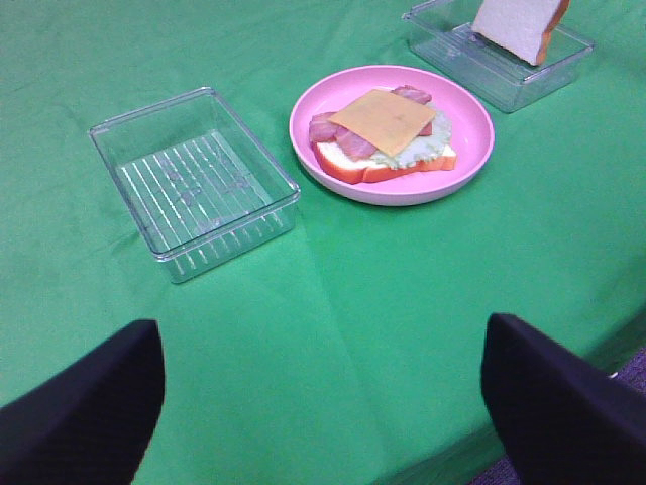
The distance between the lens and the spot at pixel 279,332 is forty centimetres.
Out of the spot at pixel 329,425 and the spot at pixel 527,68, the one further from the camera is the spot at pixel 527,68.
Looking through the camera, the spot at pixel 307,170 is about fifty centimetres away.
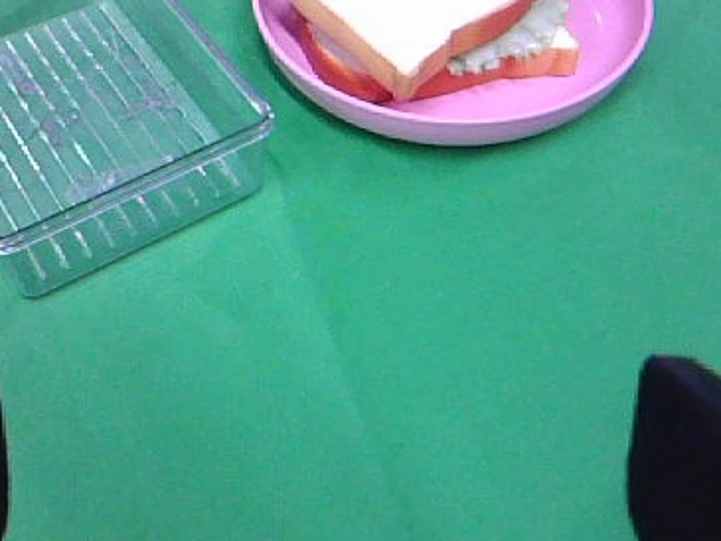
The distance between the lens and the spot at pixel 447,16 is forty-seven centimetres.
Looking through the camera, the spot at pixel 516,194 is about forty-seven centimetres away.
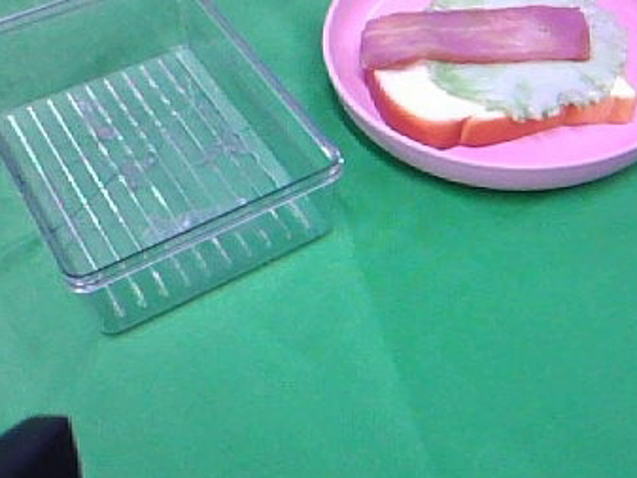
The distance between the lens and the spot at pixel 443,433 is thirty-nine centimetres.
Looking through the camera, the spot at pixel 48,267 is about forty-six centimetres away.
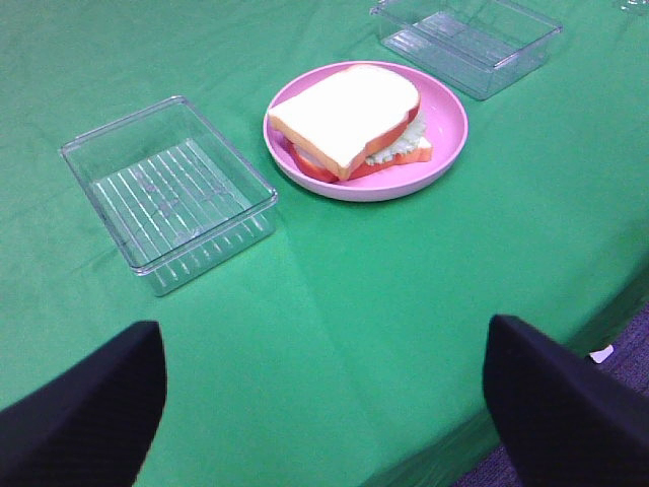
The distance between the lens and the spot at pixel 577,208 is forty-seven centimetres.
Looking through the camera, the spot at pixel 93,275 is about forty-four centimetres away.
